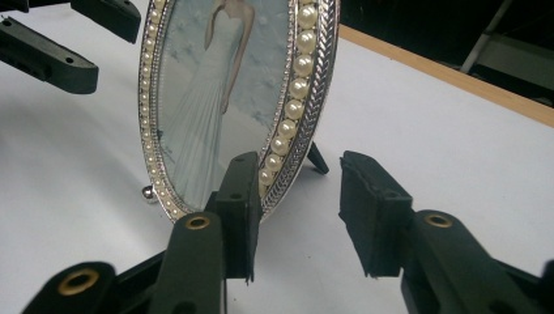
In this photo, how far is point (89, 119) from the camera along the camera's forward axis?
9.60 inches

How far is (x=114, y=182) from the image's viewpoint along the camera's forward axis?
202 millimetres

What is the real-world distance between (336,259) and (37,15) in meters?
0.46

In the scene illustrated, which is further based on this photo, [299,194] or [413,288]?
[299,194]

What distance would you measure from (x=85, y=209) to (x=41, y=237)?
0.03 meters

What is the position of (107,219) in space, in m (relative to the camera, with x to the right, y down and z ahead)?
(-0.108, 0.040, 0.182)

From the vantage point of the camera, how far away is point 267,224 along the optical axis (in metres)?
0.19

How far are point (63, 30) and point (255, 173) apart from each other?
0.40 meters

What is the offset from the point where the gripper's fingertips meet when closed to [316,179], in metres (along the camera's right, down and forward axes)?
(0.023, 0.012, 0.112)

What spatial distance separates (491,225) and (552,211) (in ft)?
0.21

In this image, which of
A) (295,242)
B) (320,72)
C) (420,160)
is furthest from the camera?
(420,160)

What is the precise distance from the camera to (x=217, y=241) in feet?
0.20

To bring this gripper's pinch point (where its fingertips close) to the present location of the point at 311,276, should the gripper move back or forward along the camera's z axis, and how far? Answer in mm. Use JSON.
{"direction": "forward", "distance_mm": 58}

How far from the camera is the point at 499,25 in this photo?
1.37m

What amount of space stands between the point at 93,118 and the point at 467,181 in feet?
1.07

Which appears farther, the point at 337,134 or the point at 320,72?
the point at 337,134

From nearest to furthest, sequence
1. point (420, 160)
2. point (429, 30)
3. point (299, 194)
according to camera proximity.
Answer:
point (299, 194) < point (420, 160) < point (429, 30)

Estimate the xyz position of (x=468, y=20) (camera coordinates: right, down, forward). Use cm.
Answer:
(94.0, -66.8, 138.0)

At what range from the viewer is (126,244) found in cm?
17.2

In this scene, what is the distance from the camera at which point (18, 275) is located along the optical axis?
0.503ft

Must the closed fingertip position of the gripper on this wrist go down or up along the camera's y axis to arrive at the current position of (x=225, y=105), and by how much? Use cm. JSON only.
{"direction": "up", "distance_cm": 3.1}

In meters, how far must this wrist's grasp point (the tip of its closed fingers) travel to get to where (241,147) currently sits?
0.04

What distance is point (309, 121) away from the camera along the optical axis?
0.11 m

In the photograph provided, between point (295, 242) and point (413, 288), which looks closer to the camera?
point (413, 288)

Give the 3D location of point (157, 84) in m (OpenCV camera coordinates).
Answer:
(-0.070, -0.043, 0.167)

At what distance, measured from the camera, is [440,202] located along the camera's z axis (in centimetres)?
22.3
